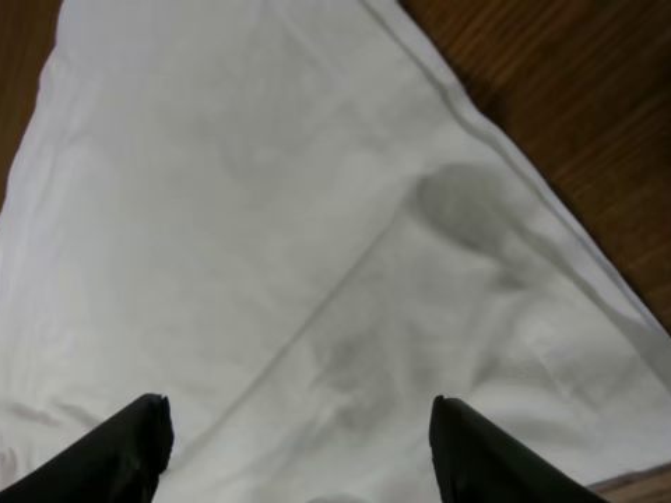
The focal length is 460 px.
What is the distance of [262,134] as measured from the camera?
0.662 ft

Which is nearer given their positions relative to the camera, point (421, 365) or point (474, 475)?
point (474, 475)

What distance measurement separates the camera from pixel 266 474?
24.4 centimetres

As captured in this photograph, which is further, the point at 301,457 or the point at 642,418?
the point at 301,457

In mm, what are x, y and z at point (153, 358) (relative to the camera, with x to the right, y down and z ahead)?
(-117, 69, 282)

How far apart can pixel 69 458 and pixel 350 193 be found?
0.461 ft

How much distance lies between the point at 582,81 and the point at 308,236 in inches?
4.45

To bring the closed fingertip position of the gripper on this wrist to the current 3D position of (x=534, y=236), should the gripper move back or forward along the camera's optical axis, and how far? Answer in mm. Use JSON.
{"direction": "forward", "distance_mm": 57}

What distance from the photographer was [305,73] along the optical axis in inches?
7.27

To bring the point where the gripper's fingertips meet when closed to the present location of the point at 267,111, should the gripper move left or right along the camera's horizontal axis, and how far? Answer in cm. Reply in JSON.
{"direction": "left", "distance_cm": 2.3}

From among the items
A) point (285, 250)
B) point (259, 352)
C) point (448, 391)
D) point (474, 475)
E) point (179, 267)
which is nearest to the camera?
point (474, 475)

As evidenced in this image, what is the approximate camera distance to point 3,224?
36.7cm

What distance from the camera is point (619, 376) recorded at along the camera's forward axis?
0.480ft

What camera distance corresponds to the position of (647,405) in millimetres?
144

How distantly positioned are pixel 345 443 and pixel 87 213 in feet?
0.727

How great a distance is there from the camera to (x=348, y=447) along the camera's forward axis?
0.210 meters

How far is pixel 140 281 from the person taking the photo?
27.3cm

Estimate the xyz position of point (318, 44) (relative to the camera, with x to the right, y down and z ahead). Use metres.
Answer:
(-0.007, -0.082, 0.179)

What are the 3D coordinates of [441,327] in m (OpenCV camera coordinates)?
(0.039, 0.029, 0.174)

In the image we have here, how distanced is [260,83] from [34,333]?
0.325 m

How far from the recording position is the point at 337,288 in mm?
196

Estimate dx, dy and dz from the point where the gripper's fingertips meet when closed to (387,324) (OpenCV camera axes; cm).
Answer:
(2.8, -0.5, 9.2)

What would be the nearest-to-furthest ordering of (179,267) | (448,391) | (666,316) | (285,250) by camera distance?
(666,316) → (448,391) → (285,250) → (179,267)

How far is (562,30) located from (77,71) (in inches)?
10.49

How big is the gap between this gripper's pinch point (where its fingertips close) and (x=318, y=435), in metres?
0.135

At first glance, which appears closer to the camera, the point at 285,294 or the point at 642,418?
the point at 642,418

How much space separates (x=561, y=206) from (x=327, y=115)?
91 mm
